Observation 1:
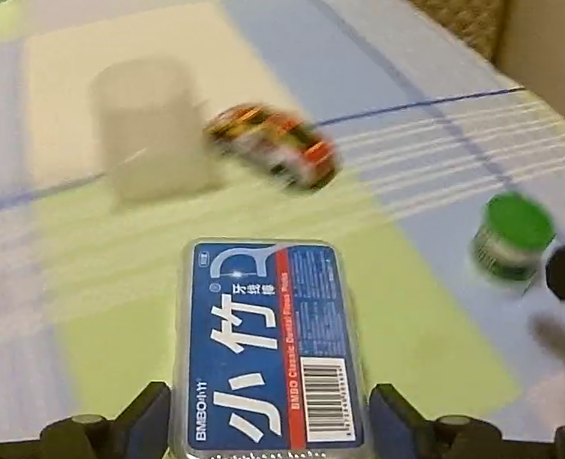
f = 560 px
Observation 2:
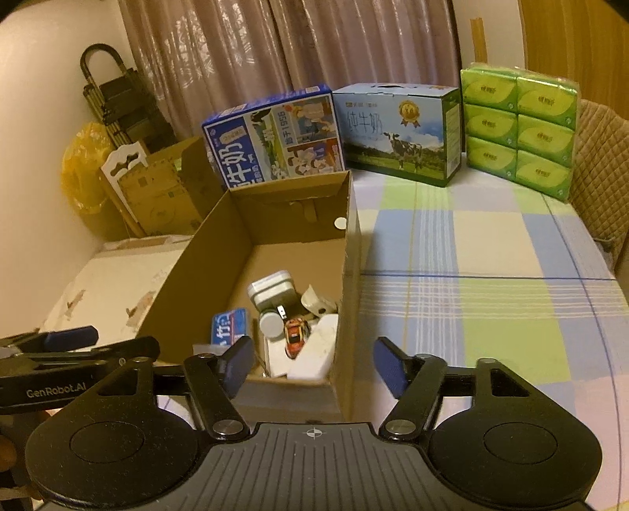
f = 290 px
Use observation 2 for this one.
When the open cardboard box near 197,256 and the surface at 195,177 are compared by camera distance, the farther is the surface at 195,177.
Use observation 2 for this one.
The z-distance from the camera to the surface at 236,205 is 49.4cm.
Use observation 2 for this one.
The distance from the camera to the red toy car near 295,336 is 34.4cm.
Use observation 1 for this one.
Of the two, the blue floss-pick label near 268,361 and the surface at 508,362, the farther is the surface at 508,362.
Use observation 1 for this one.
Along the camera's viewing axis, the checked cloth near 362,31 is 38.2cm out.
